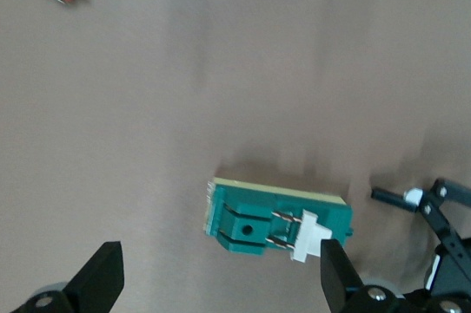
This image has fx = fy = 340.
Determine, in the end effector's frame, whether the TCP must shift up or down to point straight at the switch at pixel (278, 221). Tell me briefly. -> Move the gripper down.
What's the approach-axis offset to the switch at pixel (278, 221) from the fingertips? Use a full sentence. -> The fingertips would draw even with the switch at pixel (278, 221) after a forward move of 10.3 centimetres.
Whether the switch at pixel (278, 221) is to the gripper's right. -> Yes
